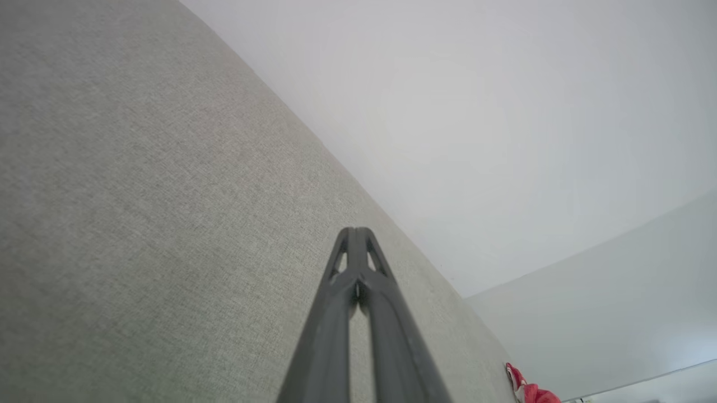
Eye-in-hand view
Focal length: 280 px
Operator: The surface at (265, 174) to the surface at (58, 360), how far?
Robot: around 17.9 cm
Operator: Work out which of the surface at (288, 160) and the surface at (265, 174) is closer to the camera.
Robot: the surface at (265, 174)
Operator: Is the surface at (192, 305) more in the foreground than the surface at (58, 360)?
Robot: no
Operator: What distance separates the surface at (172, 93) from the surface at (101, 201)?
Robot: around 12.0 cm
